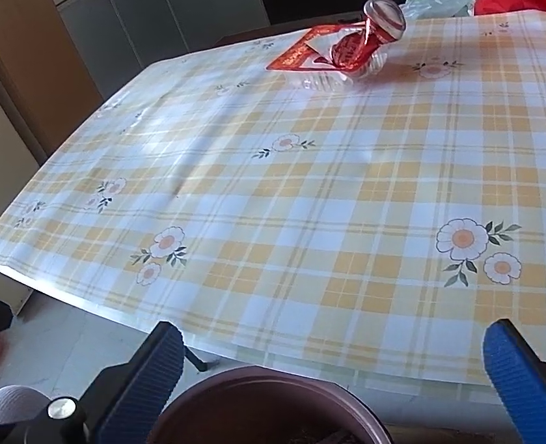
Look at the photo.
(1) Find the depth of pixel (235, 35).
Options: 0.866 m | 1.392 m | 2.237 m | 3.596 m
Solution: 2.237 m
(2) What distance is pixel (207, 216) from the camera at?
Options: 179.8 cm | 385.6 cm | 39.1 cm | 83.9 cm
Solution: 39.1 cm
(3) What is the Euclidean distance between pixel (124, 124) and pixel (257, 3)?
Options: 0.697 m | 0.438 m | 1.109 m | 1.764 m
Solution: 1.764 m
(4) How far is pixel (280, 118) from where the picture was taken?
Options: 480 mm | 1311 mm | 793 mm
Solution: 480 mm
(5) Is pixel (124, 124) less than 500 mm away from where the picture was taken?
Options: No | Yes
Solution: No
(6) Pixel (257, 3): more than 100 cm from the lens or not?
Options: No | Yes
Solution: Yes
